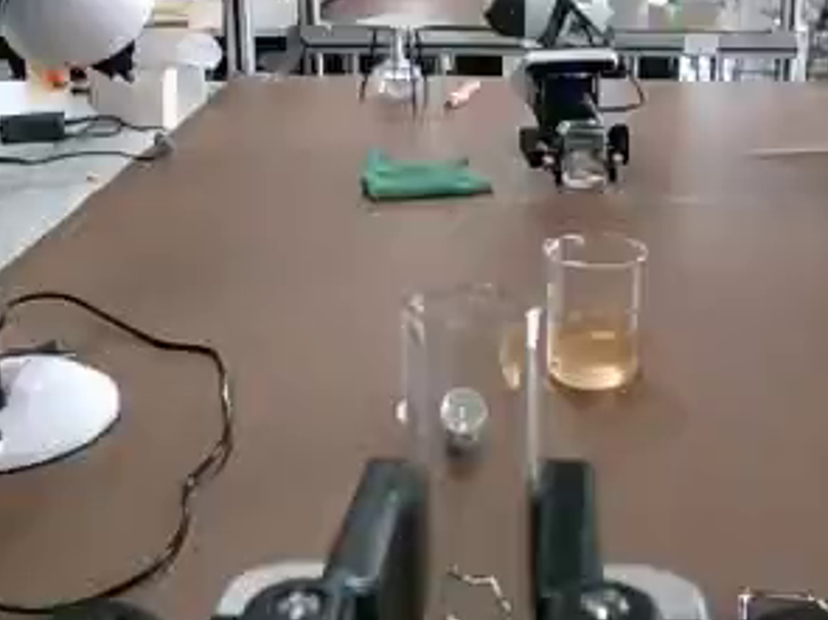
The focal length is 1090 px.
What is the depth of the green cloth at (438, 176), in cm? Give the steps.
Physical span ≈ 14.2 cm
Edges: (363, 176), (484, 176)
Span in the image = 484 - 363 = 121 px
Distance = focal length · physical span / span in the image = 1090 · 14.2 / 121 = 127.9 cm
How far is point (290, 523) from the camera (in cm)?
62.9
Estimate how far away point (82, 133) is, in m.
1.544
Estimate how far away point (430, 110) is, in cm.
169.9
